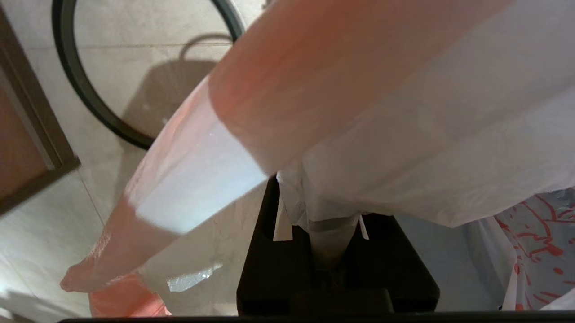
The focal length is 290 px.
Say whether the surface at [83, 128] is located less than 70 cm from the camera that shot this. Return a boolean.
True
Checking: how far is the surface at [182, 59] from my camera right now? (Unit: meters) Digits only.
0.366
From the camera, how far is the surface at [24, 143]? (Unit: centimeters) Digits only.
42.1
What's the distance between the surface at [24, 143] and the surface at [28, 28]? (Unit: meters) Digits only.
0.158
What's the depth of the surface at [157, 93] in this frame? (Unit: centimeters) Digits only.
39.6
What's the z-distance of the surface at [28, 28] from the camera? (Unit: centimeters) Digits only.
38.8
